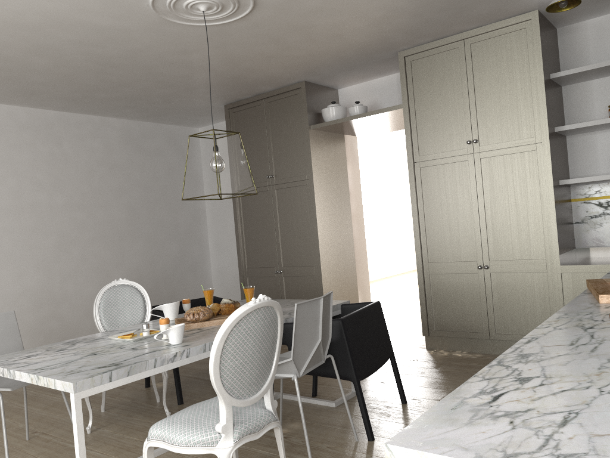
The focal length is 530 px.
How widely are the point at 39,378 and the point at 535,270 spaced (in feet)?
10.2

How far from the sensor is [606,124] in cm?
357

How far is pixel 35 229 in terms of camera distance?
4830 mm

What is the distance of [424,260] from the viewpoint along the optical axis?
417cm

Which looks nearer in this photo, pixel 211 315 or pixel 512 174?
pixel 211 315

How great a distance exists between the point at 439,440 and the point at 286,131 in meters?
4.38

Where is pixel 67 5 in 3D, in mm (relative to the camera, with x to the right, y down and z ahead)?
(-1294, -1220, 2880)

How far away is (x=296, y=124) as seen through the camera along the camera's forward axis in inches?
192

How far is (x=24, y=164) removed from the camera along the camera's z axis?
4.79 m

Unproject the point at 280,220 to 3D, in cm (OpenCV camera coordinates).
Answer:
(-24, -8, 508)

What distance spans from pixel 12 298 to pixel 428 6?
412 centimetres

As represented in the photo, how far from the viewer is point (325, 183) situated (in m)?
4.92

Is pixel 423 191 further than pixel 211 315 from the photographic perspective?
Yes

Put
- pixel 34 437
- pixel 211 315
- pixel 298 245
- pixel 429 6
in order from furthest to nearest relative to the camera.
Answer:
pixel 298 245 > pixel 429 6 > pixel 34 437 > pixel 211 315

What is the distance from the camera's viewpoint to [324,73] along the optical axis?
15.1 ft

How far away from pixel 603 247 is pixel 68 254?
15.1ft

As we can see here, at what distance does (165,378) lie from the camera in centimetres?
311

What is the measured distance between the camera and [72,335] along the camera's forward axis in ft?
16.5

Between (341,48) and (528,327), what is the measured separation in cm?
244

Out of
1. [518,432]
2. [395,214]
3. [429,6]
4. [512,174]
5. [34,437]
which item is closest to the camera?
[518,432]

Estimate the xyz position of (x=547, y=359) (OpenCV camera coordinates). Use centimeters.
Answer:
(52, 28, 115)

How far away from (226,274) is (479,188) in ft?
11.1

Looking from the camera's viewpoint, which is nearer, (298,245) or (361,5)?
(361,5)
